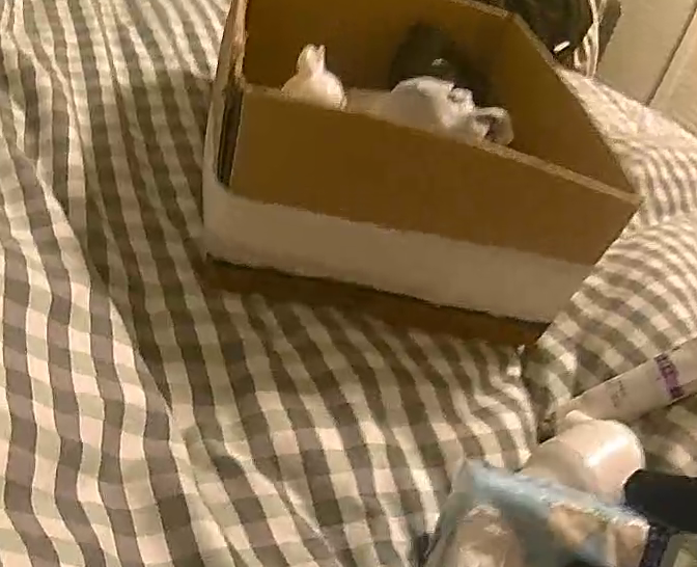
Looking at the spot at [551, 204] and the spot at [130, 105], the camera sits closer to the spot at [551, 204].
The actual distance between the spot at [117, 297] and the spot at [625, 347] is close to 246 mm.
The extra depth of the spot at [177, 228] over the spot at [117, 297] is 52 mm.
